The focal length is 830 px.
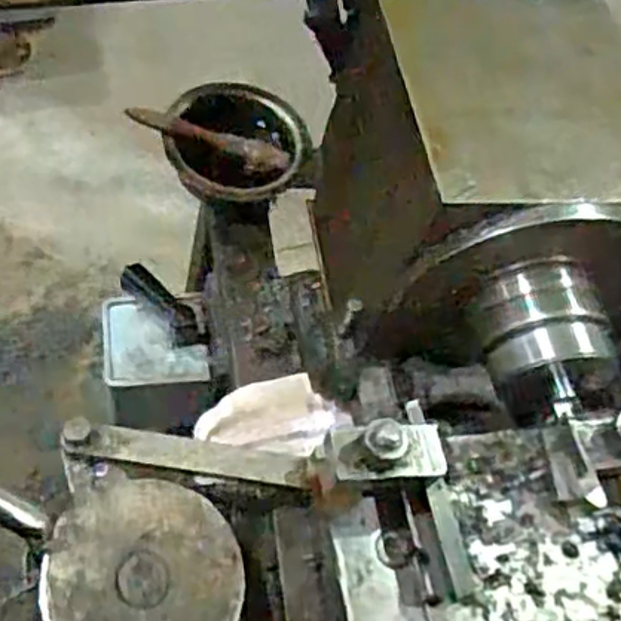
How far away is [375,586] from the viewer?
0.42m

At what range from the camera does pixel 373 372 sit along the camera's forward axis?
1.883ft

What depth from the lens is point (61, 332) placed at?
146.5cm

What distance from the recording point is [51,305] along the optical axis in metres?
1.49

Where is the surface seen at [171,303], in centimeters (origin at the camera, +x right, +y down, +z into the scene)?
(-12.8, -0.7, 74.8)

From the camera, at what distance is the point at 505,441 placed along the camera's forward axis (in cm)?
47.4

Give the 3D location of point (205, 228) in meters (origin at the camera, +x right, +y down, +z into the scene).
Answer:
(-0.103, -0.081, 0.799)

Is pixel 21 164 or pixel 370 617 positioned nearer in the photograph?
pixel 370 617

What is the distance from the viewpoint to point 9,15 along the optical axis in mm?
1584

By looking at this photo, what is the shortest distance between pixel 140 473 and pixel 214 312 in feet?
0.99

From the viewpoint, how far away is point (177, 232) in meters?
1.60

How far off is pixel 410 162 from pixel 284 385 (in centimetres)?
20.2

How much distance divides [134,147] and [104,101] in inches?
7.99

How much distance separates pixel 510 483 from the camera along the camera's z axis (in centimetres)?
46.5

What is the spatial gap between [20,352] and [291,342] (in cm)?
86.5

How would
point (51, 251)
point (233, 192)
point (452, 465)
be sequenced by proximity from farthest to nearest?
point (51, 251) > point (233, 192) > point (452, 465)

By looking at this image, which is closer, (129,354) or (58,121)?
(129,354)

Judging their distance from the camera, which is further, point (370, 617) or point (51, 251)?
point (51, 251)

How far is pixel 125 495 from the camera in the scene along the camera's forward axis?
0.45m

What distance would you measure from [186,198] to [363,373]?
1.16m

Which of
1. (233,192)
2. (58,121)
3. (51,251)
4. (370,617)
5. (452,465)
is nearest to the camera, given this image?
(370,617)

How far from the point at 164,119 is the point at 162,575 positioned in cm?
41.9

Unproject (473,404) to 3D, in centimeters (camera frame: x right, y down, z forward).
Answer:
(11.2, 6.4, 61.2)
